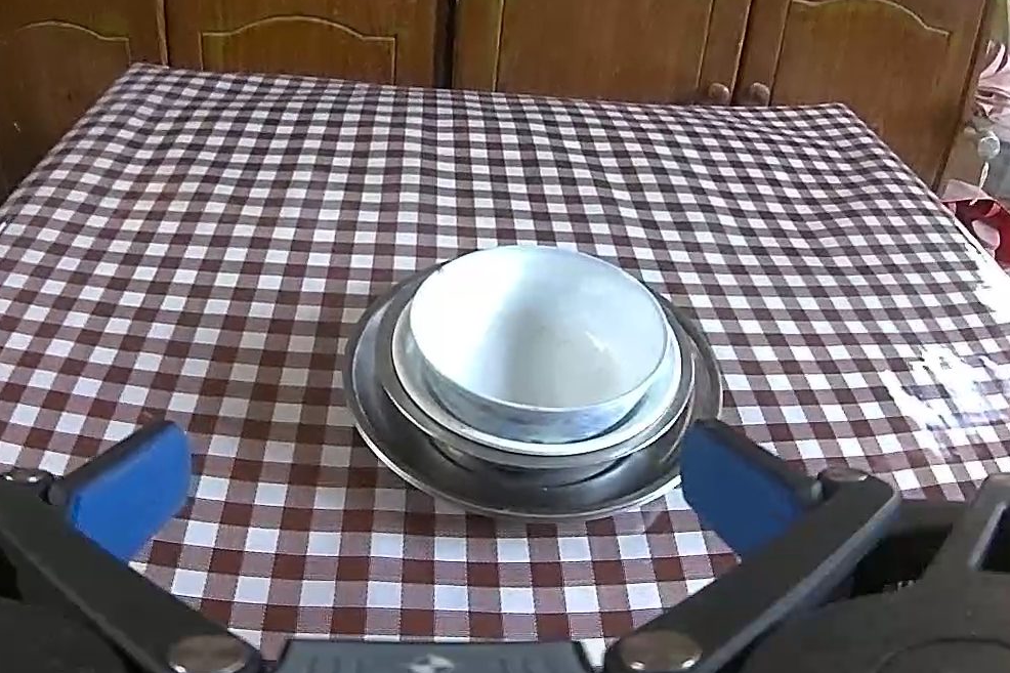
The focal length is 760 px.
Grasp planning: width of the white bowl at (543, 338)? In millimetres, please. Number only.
125
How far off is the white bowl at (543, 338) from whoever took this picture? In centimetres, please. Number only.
39.1
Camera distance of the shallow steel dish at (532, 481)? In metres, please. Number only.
0.346
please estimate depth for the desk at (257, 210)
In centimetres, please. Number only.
58.9
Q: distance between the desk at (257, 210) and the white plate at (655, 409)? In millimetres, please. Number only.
358
